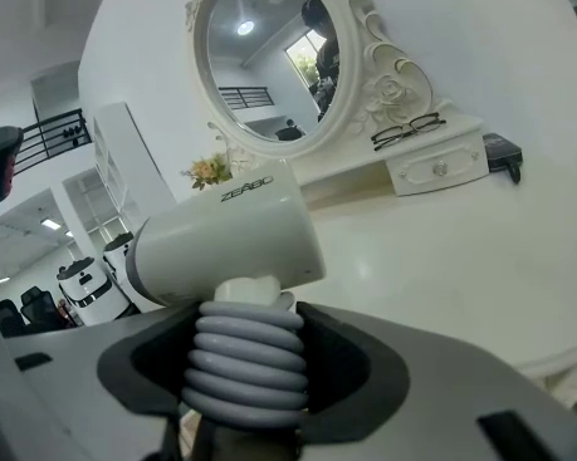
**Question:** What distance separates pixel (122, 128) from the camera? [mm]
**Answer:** 877 millimeters

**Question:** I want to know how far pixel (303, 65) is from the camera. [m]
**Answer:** 0.392 meters

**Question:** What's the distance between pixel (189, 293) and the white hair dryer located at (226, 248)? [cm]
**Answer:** 3.4 centimeters

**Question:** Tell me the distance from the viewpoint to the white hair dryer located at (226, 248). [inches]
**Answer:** 3.0 inches

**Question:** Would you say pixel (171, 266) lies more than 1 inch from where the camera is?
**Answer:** Yes

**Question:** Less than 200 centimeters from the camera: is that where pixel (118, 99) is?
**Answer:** Yes

